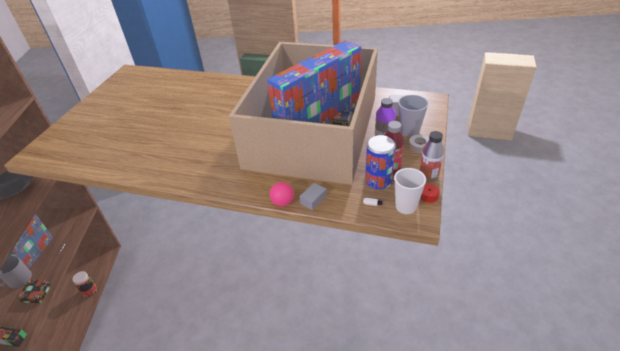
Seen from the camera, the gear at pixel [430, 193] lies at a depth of 984 millimeters.
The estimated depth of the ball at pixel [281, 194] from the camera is 972 millimeters.
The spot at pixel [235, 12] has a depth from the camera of 2670 millimeters.
